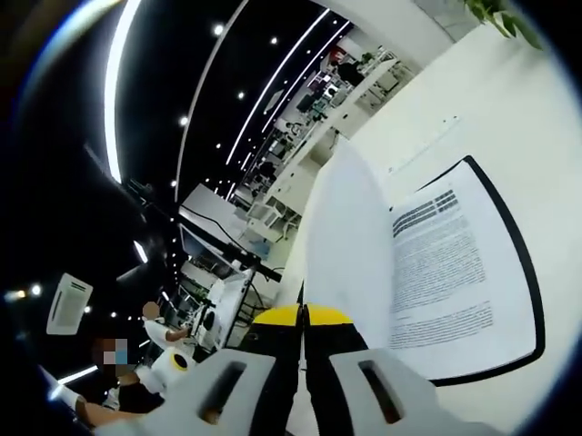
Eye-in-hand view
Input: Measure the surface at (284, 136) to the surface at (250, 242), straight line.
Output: A straight line from the surface at (284, 136) to the surface at (250, 242) would be 3.65 m long.
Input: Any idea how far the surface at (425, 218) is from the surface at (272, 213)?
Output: A straight line from the surface at (425, 218) to the surface at (272, 213) would be 3.12 m long.
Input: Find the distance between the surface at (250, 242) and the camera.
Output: The camera is separated from the surface at (250, 242) by 4.18 m.
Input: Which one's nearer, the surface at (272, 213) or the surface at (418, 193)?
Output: For the surface at (272, 213) versus the surface at (418, 193), closer to the camera is the surface at (418, 193).
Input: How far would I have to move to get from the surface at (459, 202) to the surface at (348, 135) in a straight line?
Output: In the real scene, the surface at (459, 202) and the surface at (348, 135) are separated by 2.19 m, point to point.
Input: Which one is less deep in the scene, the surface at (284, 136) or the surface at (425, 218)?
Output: In the depth comparison of the surface at (284, 136) and the surface at (425, 218), the closer one is the surface at (425, 218).
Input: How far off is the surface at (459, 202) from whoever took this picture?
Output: From the lens, the surface at (459, 202) is about 0.20 m away.
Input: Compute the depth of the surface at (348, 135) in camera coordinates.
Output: From where the picture was taken, the surface at (348, 135) is about 2.10 m away.
